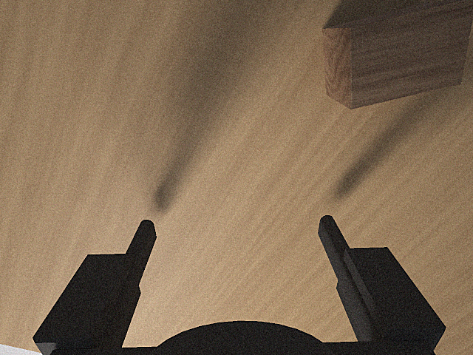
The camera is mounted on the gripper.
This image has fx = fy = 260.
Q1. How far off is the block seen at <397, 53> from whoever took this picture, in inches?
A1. Approx. 3.3 in.

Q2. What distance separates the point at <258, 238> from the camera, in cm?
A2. Approx. 15.3 cm.

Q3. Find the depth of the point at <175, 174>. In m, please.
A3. Approx. 0.131 m.

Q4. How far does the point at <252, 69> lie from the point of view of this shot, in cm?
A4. Approx. 10.9 cm.

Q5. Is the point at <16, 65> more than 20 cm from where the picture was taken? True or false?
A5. False.

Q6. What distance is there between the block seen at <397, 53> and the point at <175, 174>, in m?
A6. Approx. 0.102 m.

